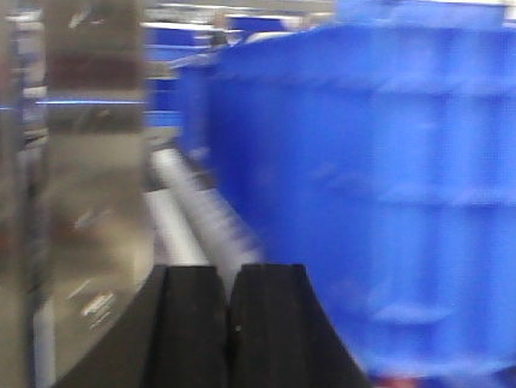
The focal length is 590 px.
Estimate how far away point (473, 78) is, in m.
0.255
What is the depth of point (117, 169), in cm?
27.3
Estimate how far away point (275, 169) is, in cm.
38.6
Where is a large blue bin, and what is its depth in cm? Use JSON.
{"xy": [427, 163], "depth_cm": 26.0}
